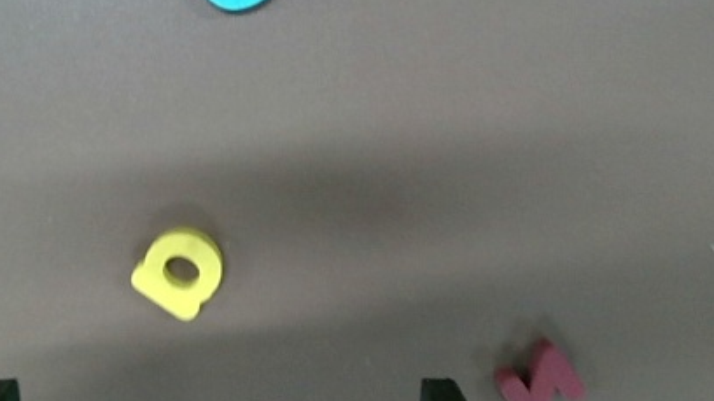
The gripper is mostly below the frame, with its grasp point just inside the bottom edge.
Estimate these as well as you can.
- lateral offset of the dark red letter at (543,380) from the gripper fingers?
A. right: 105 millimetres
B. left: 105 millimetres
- A
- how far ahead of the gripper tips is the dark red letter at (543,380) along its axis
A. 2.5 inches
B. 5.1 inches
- A
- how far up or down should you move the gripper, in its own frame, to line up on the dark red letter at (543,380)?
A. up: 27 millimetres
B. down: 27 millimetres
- B
